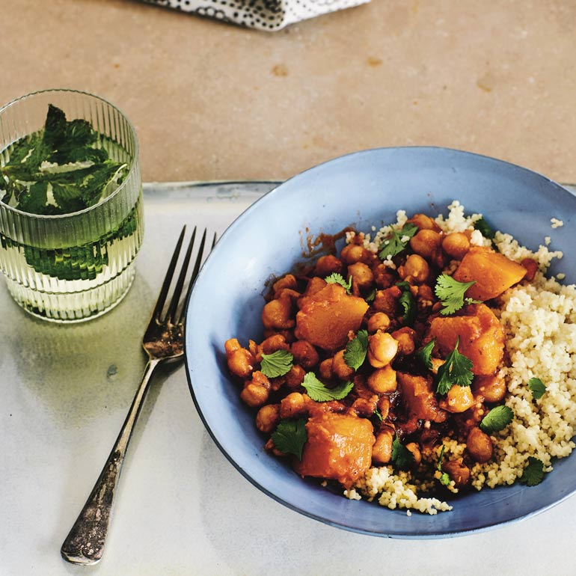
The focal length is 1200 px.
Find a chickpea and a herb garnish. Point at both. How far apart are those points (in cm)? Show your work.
Chickpea: at (239, 358), depth ~ 57.4 cm
Herb garnish: at (454, 371), depth ~ 54.8 cm
Offset in the image plane ~ 9.9 cm
Depth offset = 57.4 - 54.8 = 2.6 cm
Total distance = sqrt(offset in the image plane**2 + depth offset**2) = sqrt(9.9**2 + 2.6**2) = 10.2 cm
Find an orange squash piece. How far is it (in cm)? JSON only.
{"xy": [336, 447], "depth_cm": 53.4}
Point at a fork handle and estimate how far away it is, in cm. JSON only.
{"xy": [103, 491], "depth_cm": 57.2}
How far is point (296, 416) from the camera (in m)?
0.555
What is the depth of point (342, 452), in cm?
53.5
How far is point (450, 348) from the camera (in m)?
0.566
